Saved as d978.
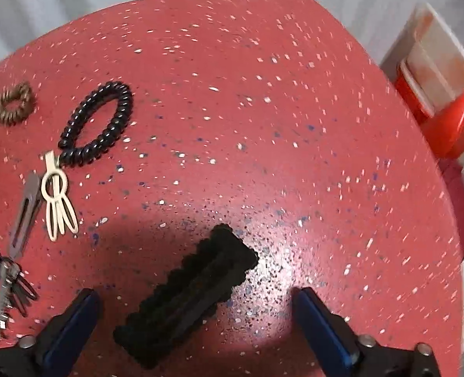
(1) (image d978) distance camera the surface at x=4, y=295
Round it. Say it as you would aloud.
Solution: three inches
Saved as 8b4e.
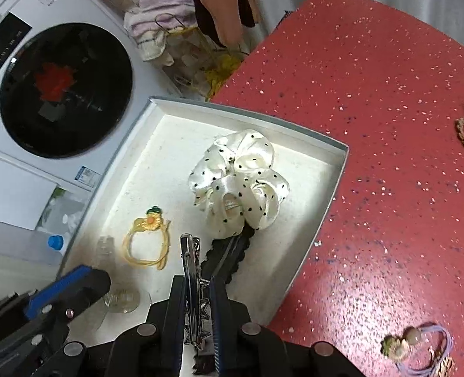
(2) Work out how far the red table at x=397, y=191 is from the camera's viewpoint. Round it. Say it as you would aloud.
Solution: seven inches
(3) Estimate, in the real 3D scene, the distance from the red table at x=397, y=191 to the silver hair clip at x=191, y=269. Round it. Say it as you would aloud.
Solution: seven inches
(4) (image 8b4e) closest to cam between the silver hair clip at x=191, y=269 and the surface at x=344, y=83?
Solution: the silver hair clip at x=191, y=269
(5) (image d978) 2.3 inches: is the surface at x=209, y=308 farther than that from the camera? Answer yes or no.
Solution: yes
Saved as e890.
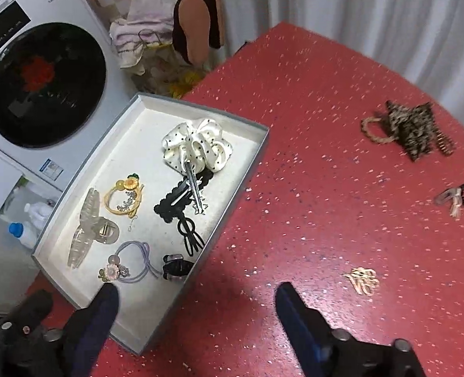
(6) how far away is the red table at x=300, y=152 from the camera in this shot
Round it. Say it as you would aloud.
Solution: twelve inches
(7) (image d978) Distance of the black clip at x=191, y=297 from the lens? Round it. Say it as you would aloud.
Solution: four inches
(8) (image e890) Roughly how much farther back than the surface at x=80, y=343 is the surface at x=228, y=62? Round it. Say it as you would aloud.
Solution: thirteen inches
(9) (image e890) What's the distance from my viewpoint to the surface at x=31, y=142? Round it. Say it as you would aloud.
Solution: twenty-six inches
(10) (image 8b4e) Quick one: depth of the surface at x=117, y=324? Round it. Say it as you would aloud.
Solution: eight inches
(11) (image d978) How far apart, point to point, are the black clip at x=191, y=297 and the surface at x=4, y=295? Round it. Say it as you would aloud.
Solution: four inches
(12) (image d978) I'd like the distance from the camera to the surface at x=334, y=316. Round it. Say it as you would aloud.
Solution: three inches
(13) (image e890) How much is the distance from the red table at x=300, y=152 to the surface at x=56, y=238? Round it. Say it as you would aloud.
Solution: fourteen inches
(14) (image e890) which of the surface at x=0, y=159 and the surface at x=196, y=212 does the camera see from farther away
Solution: the surface at x=0, y=159
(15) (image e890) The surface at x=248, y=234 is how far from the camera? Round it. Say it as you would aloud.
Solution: ten inches
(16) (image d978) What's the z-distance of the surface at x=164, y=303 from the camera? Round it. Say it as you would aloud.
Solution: four inches
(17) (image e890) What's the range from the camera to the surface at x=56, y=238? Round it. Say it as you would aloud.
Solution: eleven inches
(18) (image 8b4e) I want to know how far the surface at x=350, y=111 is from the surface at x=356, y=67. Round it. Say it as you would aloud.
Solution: three inches
